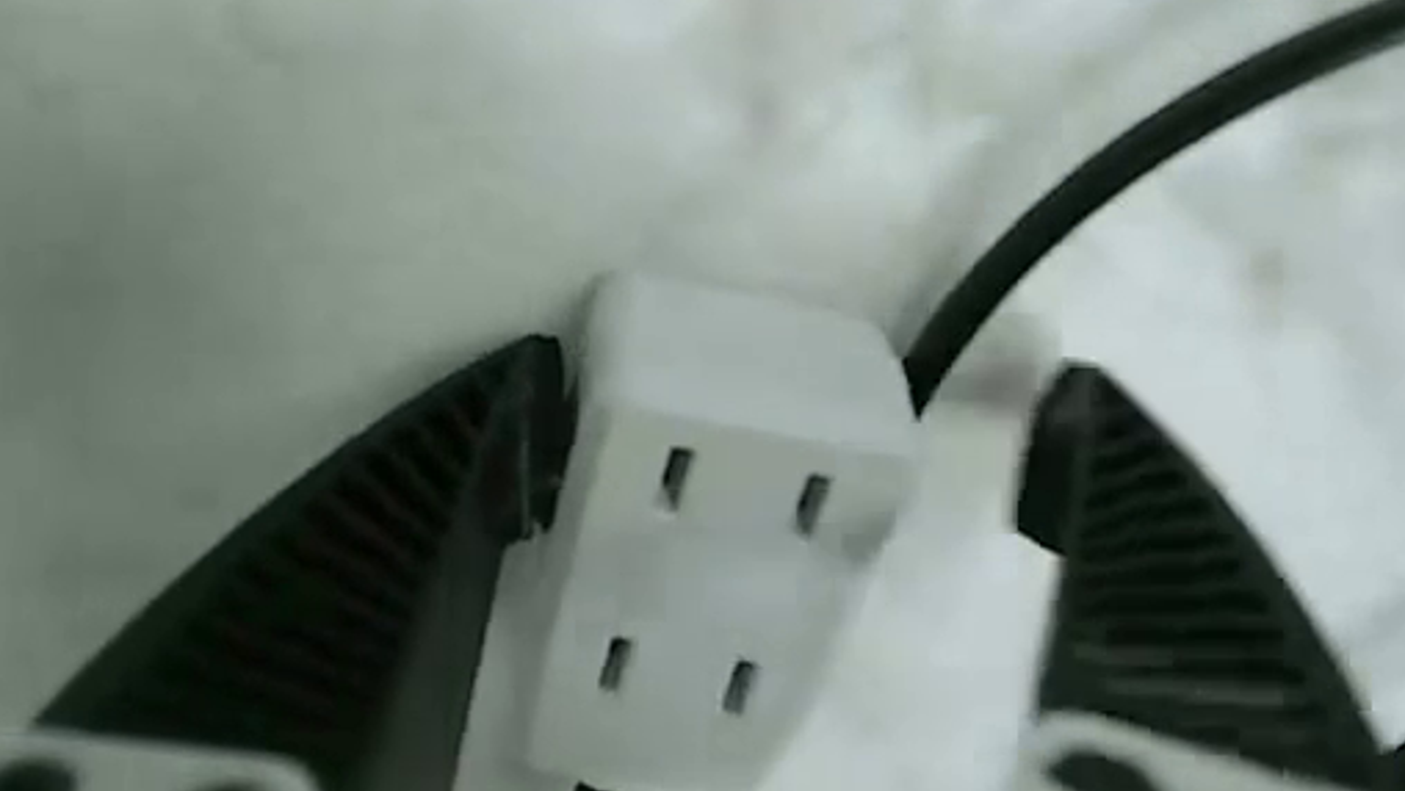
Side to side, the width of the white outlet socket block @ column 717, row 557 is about 3.2cm.
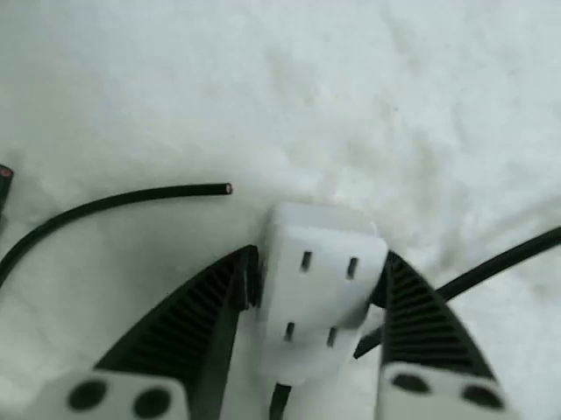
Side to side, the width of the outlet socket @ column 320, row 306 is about 3.1cm.
